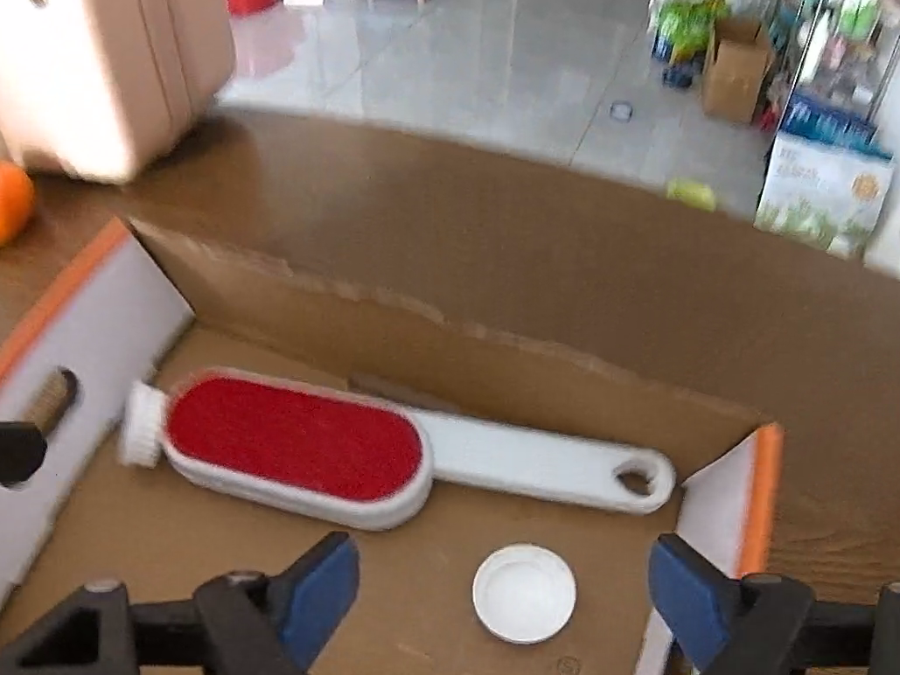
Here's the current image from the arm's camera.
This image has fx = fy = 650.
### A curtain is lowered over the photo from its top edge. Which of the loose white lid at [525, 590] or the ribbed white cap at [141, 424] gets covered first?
the ribbed white cap

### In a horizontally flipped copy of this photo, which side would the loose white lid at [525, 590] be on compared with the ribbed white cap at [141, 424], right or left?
left

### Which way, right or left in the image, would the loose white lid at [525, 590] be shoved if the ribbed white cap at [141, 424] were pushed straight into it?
right

